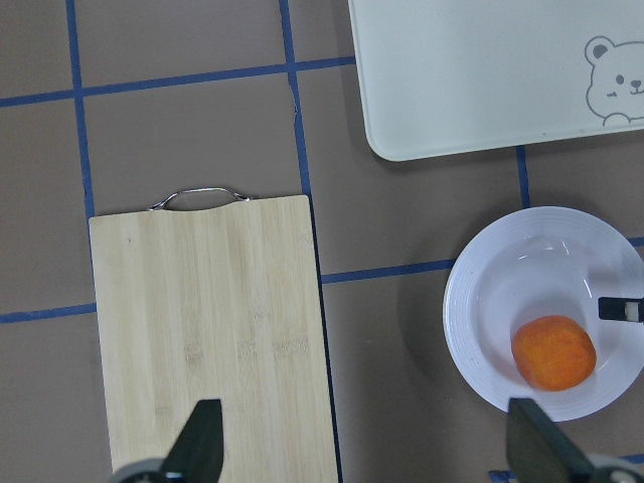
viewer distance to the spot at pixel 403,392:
51.4cm
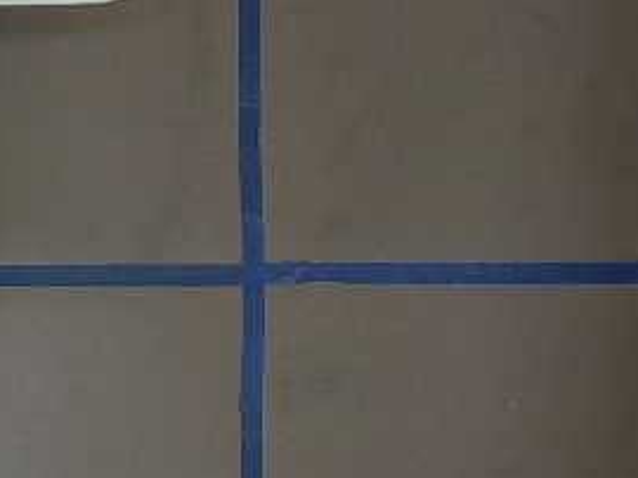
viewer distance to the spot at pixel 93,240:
49.3cm
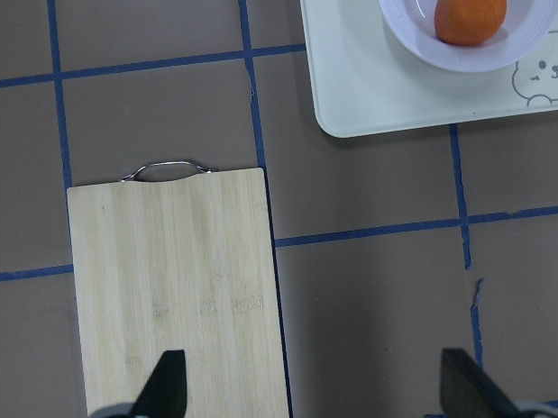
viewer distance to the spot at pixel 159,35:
52.0cm
